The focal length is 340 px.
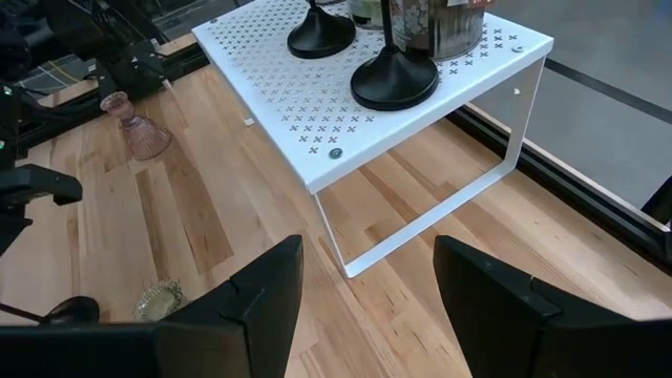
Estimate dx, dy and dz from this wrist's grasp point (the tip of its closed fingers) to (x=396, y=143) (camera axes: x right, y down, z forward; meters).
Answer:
(0.028, -0.052, 0.136)

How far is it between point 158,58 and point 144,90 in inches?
3.42

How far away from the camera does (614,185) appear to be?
1299 millimetres

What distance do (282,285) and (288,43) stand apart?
0.307 m

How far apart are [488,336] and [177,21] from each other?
12.537 ft

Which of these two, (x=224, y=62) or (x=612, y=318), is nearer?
(x=612, y=318)

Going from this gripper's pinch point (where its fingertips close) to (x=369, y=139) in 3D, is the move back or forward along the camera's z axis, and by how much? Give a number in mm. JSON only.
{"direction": "forward", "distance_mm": 128}

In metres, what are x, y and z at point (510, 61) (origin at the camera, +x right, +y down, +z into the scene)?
(0.130, -0.099, 0.261)

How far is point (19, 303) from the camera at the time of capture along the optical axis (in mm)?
404

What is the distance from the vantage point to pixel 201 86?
25.04 inches

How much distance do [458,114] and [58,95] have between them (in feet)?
2.713

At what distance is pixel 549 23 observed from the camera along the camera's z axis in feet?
6.716

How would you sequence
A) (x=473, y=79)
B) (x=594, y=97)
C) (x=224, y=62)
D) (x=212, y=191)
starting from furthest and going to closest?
1. (x=594, y=97)
2. (x=212, y=191)
3. (x=224, y=62)
4. (x=473, y=79)

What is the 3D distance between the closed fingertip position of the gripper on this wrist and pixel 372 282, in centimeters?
23.9

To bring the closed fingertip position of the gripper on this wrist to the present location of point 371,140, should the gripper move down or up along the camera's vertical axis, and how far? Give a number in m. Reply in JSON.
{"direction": "up", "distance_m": 0.053}

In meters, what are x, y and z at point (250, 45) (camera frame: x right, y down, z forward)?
(-0.098, -0.153, 0.360)

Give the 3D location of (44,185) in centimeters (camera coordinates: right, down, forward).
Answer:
(-24.8, -0.3, 27.9)

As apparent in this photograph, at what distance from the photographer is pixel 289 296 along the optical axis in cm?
8.4

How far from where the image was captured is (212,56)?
0.363 meters

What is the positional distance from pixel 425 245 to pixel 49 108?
70.5 centimetres

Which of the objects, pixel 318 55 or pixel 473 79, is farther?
pixel 318 55

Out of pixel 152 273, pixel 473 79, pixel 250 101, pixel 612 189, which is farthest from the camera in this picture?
pixel 612 189

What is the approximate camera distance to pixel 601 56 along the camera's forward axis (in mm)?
1776

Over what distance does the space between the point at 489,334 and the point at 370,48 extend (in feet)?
0.937

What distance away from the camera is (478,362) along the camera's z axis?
0.079 metres

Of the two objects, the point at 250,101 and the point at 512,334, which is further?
the point at 250,101

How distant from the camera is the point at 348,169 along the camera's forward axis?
0.235 meters
